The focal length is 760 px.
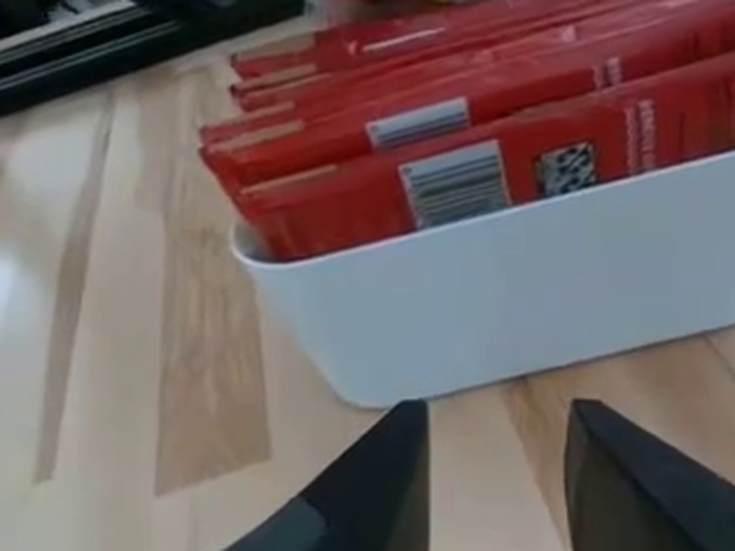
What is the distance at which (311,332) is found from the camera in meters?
0.253

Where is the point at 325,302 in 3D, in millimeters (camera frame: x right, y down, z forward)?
(-13, 9, 242)

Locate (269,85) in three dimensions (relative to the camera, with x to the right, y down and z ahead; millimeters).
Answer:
(-30, -60, 248)

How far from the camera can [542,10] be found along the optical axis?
0.761 feet

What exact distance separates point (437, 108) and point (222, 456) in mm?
156

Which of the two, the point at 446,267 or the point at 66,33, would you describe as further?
the point at 66,33

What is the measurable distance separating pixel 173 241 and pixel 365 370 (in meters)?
0.178

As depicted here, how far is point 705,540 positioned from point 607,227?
17.4 centimetres

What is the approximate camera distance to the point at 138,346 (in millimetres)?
349

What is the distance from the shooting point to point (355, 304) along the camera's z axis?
0.799 feet

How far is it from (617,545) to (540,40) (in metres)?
0.171

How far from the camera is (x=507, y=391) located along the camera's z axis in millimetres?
273

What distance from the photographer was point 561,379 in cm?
26.9

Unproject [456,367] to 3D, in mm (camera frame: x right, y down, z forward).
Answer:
(32, 33, 269)

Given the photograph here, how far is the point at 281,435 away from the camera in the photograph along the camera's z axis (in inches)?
11.29

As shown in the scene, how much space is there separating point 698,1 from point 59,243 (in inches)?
13.97

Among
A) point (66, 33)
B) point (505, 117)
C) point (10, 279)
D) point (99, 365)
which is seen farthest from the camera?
point (66, 33)

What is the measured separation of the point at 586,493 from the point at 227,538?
7.74 inches

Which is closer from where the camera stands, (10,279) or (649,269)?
(649,269)

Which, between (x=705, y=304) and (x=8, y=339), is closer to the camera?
(x=705, y=304)

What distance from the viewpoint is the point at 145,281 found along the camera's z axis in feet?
1.272

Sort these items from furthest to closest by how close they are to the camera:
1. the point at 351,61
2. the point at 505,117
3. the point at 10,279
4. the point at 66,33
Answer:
the point at 66,33 → the point at 10,279 → the point at 351,61 → the point at 505,117

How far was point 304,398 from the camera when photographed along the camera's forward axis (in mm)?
298
